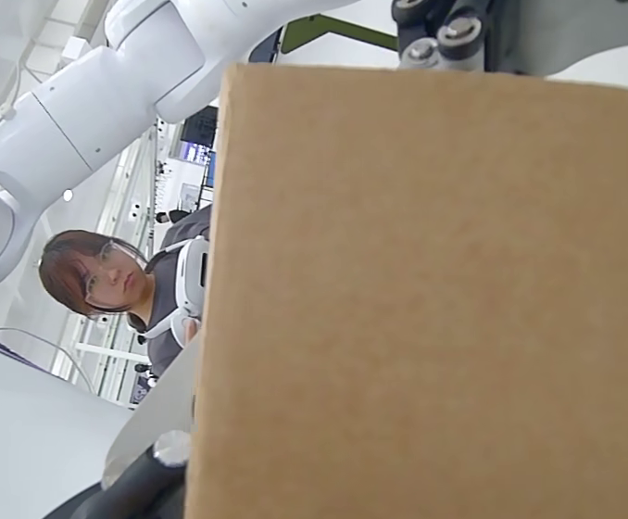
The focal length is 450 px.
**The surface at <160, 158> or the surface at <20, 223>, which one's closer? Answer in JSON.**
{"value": "surface at <20, 223>"}

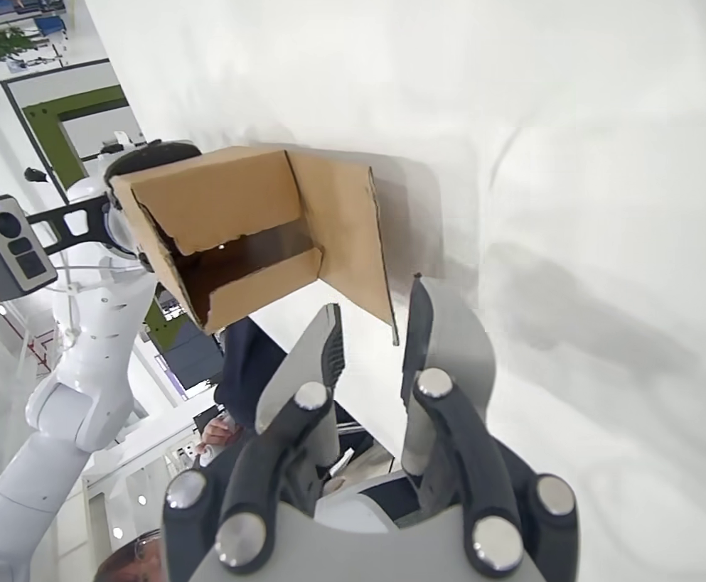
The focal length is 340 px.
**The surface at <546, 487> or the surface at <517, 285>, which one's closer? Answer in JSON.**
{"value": "surface at <546, 487>"}

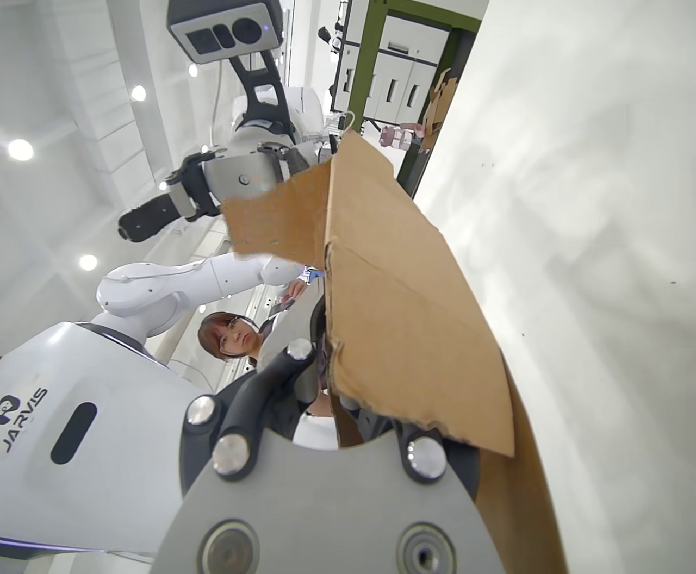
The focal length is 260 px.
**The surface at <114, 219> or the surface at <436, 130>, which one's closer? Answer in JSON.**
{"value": "surface at <436, 130>"}

